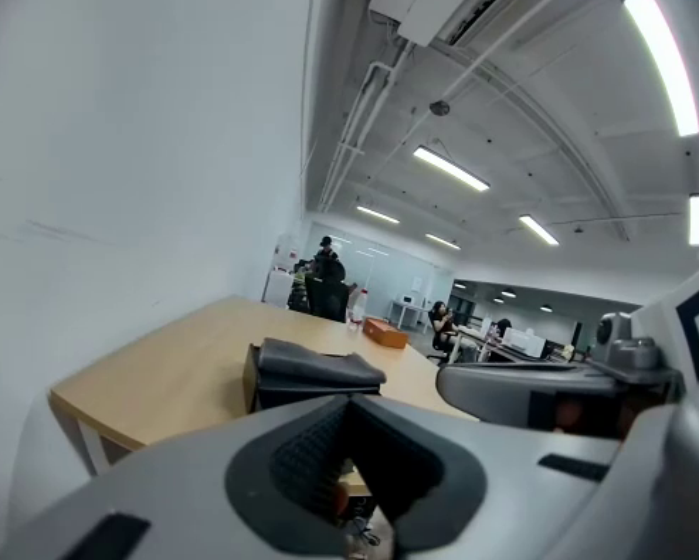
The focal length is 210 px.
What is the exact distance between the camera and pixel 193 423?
0.23 meters

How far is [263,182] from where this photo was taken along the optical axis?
1128 millimetres

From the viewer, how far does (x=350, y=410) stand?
0.09 metres

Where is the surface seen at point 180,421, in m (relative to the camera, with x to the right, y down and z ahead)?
(-0.246, 0.203, 0.222)

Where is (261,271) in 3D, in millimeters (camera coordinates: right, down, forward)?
(-792, -82, 1844)

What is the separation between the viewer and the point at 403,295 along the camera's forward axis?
5.06 meters

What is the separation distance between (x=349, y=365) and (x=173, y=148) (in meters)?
0.61

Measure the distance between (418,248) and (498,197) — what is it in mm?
2151

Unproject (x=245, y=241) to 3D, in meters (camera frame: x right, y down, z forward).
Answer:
(-0.588, -0.224, 1.141)

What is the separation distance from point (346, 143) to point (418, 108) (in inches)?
46.64

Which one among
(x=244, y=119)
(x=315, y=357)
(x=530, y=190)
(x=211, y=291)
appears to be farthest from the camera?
(x=530, y=190)

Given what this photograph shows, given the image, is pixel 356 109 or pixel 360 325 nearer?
pixel 360 325

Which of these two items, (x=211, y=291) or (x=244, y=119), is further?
(x=211, y=291)

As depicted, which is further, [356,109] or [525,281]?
[525,281]

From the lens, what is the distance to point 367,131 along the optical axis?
7.298 feet

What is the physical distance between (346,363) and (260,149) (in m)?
1.01

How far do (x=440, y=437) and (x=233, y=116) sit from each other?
83.4 cm

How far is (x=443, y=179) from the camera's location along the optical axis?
3.93 meters

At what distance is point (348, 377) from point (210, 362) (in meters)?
0.31

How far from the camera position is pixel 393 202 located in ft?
17.01

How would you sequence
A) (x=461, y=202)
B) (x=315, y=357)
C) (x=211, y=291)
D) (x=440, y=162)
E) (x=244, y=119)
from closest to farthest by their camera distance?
(x=315, y=357) → (x=244, y=119) → (x=211, y=291) → (x=440, y=162) → (x=461, y=202)

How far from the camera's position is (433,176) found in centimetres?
396.1

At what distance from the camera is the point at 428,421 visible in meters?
0.07
